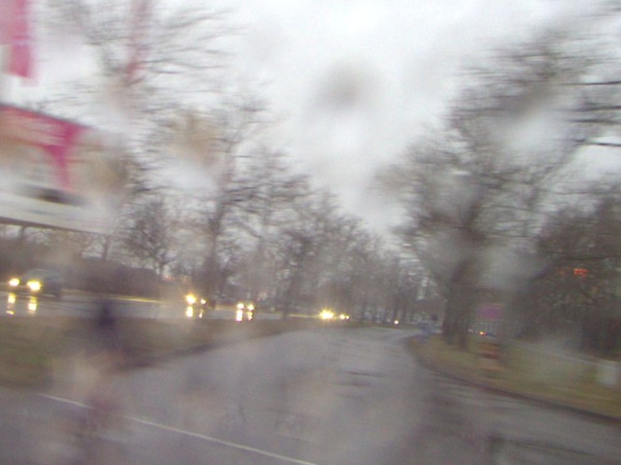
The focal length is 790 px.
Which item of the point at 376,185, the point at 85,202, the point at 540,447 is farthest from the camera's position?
the point at 376,185

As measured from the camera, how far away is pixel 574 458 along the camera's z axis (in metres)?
11.3

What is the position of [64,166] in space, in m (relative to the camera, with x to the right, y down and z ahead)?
(-5.16, -1.34, 16.25)

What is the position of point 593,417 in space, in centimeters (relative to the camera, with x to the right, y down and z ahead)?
(665, 432, 1985)

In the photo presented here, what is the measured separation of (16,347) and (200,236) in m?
24.4

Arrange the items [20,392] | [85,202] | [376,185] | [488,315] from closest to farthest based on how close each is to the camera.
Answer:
[20,392], [85,202], [488,315], [376,185]

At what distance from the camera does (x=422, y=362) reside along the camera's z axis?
118 feet

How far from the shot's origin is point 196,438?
848 centimetres

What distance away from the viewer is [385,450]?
9.83m

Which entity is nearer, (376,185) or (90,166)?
(90,166)

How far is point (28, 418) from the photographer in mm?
8040

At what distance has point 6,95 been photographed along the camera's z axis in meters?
18.3

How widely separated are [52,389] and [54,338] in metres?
6.41

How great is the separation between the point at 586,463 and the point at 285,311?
57224mm

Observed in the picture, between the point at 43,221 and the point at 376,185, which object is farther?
the point at 376,185

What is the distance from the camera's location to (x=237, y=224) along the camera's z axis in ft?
179

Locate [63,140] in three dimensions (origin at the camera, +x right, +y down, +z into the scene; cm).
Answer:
(-517, -186, 1623)

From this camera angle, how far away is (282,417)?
1128cm

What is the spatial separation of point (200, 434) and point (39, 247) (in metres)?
70.5

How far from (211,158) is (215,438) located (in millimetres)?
30090

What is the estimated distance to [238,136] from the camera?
37.5m

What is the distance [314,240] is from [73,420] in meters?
60.4
